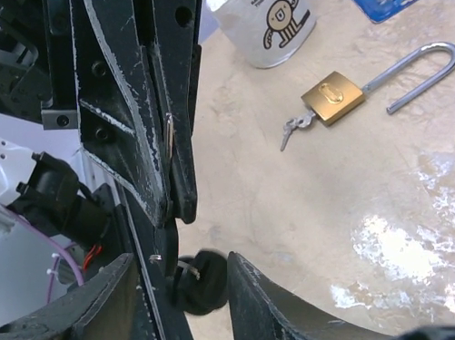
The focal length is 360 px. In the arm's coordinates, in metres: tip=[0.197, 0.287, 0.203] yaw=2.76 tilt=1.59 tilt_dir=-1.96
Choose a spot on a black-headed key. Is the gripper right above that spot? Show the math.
Black-headed key: at (200, 283)
Where the gripper would land: (206, 278)
Gap right in the image ≈ -0.005 m
Gap up in the image ≈ 0.000 m
Image right, in the arm's axes = (cos(yaw), sin(yaw)) = (cos(2.76), sin(2.76)) = (-0.928, 0.372)
Image up, in the arm's axes = (-sin(yaw), cos(yaw)) = (-0.372, -0.928)
Move = gap right · image right + gap up · image up = -0.005 · (-0.928, 0.372) + 0.000 · (-0.372, -0.928) = (0.005, -0.002) m
Target = tip + move = (0.197, 0.287) + (0.005, -0.002) = (0.202, 0.285) m
Distance to move = √(0.005² + (-0.002)²) = 0.005 m
Lined up (within 0.02 m)? 0.005 < 0.02, so yes
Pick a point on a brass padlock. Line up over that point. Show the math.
Brass padlock: at (331, 95)
Where the gripper would land: (206, 278)
Gap right in the image ≈ 0.077 m
Gap up in the image ≈ 0.265 m
Image right, in the arm's axes = (cos(yaw), sin(yaw)) = (cos(2.76), sin(2.76)) = (-0.928, 0.372)
Image up, in the arm's axes = (-sin(yaw), cos(yaw)) = (-0.372, -0.928)
Move = gap right · image right + gap up · image up = 0.077 · (-0.928, 0.372) + 0.265 · (-0.372, -0.928) = (-0.170, -0.217) m
Target = tip + move = (0.197, 0.287) + (-0.170, -0.217) = (0.027, 0.070) m
Distance to move = √((-0.170)² + (-0.217)²) = 0.276 m
Lined up to begin with (within 0.02 m)? 0.276 ≥ 0.02, so no
